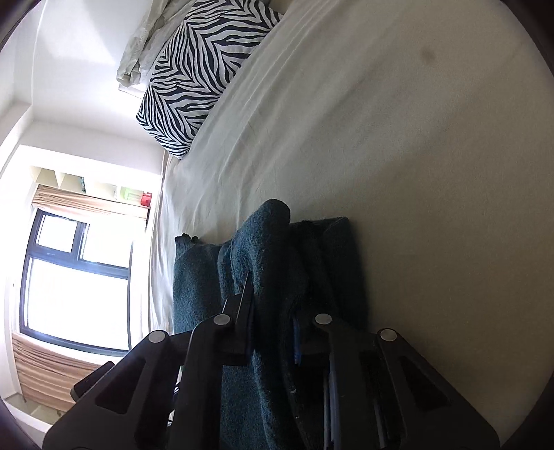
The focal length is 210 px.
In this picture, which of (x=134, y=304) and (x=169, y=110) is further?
(x=134, y=304)

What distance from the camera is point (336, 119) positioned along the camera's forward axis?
128mm

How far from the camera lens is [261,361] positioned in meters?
0.085

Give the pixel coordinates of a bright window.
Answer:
(76,287)

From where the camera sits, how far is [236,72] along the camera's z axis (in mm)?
382

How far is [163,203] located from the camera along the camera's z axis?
757 mm

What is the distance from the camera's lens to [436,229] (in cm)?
7.1

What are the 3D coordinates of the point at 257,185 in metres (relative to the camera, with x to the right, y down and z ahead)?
(-0.013, -0.038, 0.200)

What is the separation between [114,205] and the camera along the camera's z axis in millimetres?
2136

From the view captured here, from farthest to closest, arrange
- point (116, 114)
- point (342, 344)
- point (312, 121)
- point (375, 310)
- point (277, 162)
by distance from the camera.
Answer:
point (116, 114)
point (277, 162)
point (312, 121)
point (375, 310)
point (342, 344)

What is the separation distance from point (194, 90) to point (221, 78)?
3.72 inches

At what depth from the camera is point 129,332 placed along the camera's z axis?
190.3cm

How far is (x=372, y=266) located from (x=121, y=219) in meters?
2.876

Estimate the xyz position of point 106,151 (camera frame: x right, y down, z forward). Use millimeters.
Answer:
(-1682, -756, 1597)

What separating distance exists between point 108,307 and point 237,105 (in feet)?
9.113

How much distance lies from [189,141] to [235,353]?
0.668 m

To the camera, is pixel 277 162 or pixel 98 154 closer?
pixel 277 162

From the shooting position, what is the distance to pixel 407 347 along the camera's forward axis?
55 millimetres
